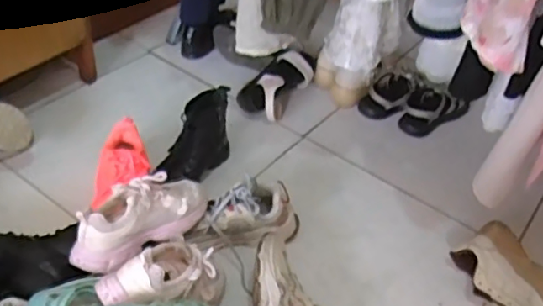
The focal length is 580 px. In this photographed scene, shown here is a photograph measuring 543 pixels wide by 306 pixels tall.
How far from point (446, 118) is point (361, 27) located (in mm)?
456

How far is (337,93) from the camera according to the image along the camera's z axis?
1347 millimetres

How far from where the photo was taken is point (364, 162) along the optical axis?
4.005 ft

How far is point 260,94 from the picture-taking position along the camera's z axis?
1.280m

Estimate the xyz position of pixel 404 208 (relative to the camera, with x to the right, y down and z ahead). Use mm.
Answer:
(266, 112, 1150)

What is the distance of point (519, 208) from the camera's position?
1.104 metres

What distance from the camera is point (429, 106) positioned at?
4.416ft

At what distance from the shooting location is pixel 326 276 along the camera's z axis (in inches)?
39.40

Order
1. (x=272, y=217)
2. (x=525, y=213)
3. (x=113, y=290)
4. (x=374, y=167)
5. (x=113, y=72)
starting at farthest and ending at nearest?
(x=113, y=72) > (x=374, y=167) > (x=525, y=213) > (x=272, y=217) > (x=113, y=290)

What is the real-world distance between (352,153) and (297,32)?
0.314 meters

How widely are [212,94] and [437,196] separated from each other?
49.4 cm

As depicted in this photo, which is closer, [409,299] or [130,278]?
[130,278]

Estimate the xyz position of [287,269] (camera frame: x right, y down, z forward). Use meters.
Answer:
(0.024, 0.182, 0.899)

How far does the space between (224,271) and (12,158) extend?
48.7cm

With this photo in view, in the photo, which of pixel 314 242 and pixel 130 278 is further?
pixel 314 242

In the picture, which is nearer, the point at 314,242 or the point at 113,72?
the point at 314,242

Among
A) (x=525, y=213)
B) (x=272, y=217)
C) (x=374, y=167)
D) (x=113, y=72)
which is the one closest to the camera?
(x=272, y=217)

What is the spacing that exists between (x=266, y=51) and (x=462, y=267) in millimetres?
556

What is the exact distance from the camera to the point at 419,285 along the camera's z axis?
1018 mm

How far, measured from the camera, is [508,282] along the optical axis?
93.5cm

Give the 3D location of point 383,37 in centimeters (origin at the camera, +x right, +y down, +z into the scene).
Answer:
(20.0, -20.6, 102.7)

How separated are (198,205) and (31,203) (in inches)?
12.26

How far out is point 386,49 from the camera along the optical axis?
1.052 metres
